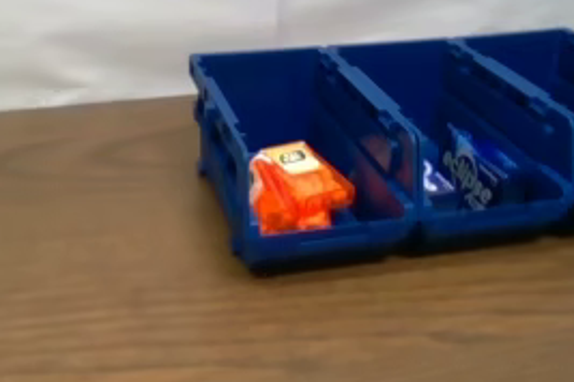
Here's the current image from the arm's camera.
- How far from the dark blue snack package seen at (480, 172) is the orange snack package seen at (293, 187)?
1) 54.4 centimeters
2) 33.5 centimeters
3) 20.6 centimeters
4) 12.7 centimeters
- 4)
